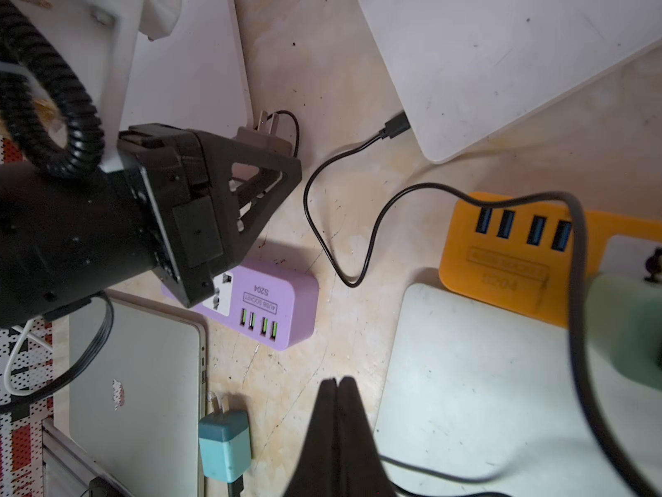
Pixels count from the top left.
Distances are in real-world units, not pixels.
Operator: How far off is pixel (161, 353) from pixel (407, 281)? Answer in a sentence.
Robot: I'd say 28.0 cm.
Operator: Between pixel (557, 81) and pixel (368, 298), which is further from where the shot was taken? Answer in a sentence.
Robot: Pixel (368, 298) is further.
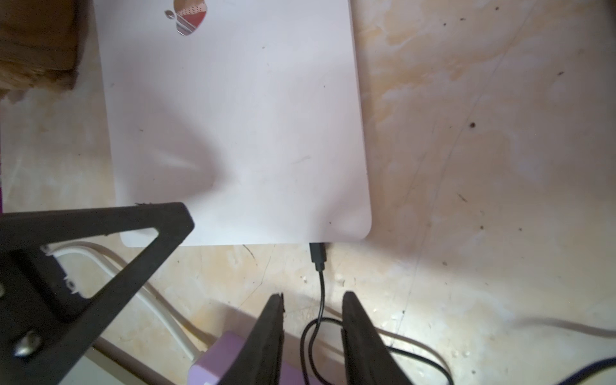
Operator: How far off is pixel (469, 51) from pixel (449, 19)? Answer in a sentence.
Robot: I'd say 1.9 cm.
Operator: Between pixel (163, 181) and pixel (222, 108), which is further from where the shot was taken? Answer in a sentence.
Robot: Pixel (163, 181) is further.
